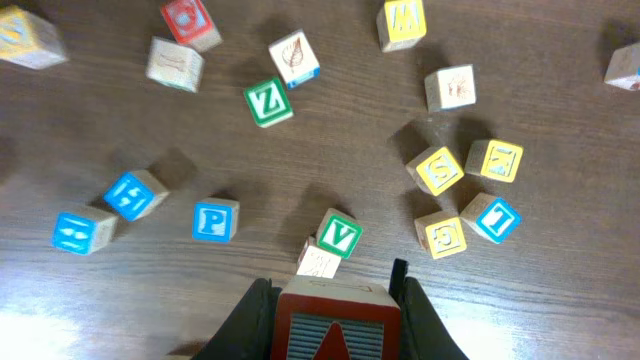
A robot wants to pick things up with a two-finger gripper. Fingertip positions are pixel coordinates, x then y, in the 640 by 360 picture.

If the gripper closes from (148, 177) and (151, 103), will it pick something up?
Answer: No

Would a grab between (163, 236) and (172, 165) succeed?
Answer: No

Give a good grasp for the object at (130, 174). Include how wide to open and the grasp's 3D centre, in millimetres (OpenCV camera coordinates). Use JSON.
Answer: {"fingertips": [[119, 172], [167, 213]], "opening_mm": 55, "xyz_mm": [-153, 13, 285]}

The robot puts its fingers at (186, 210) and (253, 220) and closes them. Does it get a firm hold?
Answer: Yes

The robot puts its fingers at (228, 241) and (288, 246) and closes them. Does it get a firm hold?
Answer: No

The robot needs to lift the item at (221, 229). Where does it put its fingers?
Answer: [[189, 213], [250, 218]]

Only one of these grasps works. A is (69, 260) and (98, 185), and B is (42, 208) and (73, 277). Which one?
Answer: A

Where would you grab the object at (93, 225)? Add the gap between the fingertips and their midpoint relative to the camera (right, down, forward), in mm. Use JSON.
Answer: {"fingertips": [[86, 268], [98, 183]], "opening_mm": 78, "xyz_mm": [-200, 42, 286]}

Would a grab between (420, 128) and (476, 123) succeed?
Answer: No

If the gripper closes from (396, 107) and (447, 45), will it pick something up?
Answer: No

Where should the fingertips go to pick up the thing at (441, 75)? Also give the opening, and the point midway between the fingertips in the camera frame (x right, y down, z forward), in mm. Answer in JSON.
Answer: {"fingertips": [[402, 103], [483, 76]], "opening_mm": 77, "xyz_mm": [112, -79, 287]}

